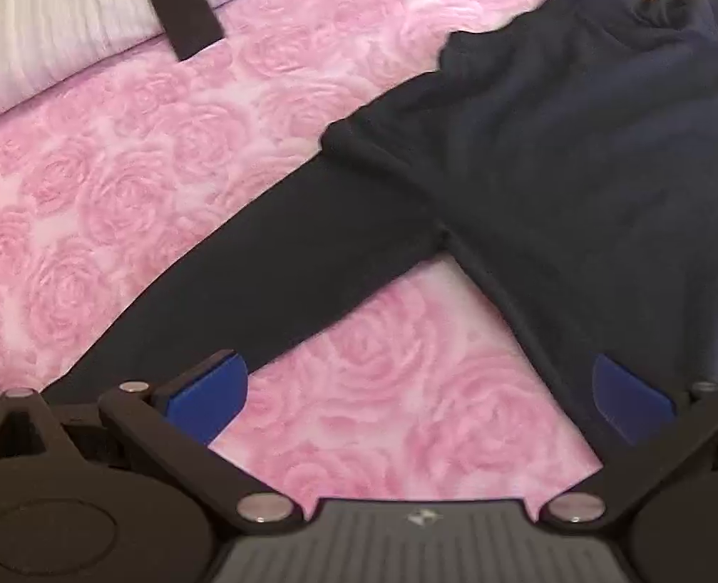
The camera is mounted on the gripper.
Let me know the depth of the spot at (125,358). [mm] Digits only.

402

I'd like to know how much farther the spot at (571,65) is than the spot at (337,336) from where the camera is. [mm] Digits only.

67

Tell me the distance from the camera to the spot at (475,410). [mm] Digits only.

336

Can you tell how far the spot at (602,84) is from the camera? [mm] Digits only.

433

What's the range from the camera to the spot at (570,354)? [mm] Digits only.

333

